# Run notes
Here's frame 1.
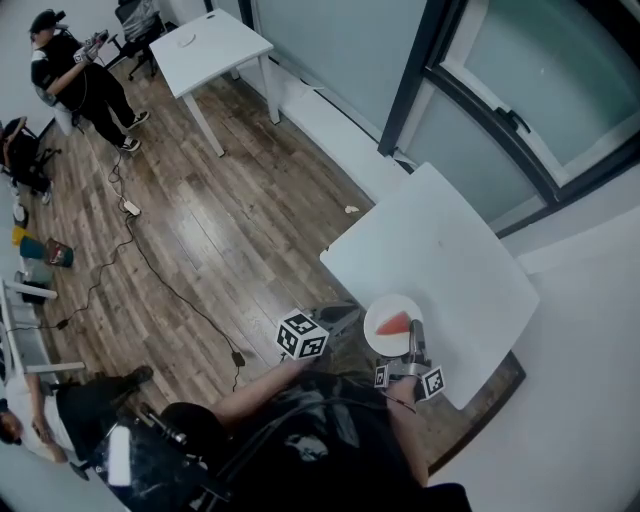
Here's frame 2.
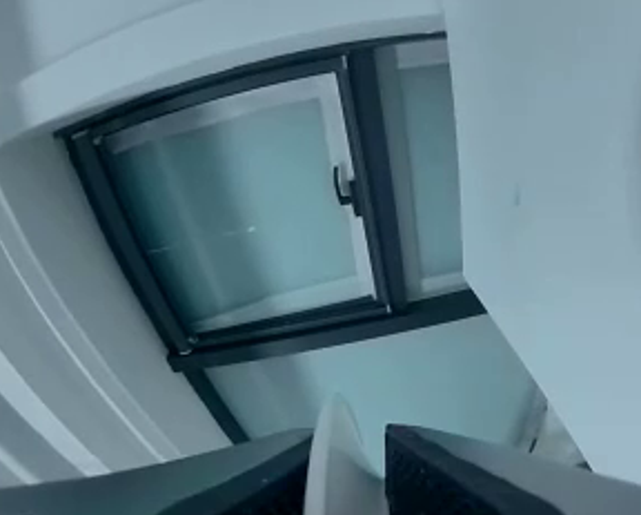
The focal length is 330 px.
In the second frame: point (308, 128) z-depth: 36.4in
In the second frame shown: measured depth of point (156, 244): 42.4in
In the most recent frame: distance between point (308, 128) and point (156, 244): 24.1in
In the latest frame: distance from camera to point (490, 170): 19.0in
